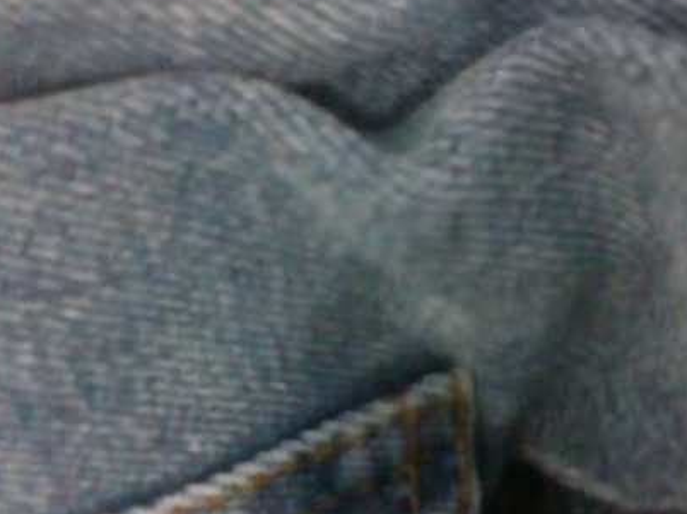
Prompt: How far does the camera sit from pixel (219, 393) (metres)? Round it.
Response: Around 0.09 metres

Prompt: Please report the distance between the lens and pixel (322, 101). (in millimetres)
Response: Around 96 millimetres

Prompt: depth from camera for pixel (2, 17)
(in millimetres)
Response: Around 89 millimetres

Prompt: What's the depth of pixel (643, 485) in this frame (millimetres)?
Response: Around 106 millimetres

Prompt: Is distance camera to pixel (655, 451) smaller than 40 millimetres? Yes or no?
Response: No

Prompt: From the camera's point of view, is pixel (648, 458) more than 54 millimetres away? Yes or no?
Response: Yes

